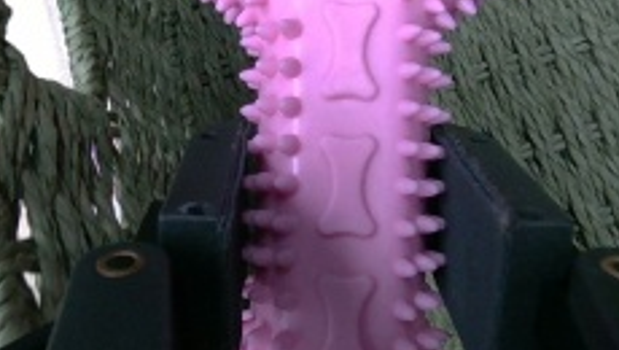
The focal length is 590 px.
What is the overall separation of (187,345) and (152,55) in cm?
11.9

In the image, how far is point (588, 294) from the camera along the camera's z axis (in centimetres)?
6.4

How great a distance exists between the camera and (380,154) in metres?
0.076

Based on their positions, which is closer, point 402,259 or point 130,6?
point 402,259

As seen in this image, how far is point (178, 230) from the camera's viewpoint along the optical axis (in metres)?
0.068

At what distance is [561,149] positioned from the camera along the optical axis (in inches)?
7.13

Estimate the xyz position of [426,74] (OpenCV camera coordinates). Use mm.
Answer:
(15, -13, 77)

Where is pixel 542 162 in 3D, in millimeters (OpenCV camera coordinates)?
(70, -4, 182)

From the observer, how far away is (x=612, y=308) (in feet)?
0.201

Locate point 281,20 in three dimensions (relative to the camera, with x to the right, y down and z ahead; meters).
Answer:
(-0.004, -0.020, 0.075)

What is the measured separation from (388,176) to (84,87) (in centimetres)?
8.1

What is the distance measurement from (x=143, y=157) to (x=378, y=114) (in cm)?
8.2

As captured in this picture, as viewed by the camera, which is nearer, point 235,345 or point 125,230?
point 235,345

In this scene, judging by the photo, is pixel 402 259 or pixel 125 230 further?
pixel 125 230

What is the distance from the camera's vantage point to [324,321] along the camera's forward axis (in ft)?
0.248

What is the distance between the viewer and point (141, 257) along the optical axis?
0.067 m

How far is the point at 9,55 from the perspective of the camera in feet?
0.311

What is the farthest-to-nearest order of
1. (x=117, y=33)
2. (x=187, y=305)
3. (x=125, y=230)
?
1. (x=117, y=33)
2. (x=125, y=230)
3. (x=187, y=305)

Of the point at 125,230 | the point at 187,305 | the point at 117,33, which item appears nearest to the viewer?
the point at 187,305

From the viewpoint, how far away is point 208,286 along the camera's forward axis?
0.070 m

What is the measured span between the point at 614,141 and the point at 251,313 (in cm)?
14.3

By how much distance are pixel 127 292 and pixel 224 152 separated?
0.092ft
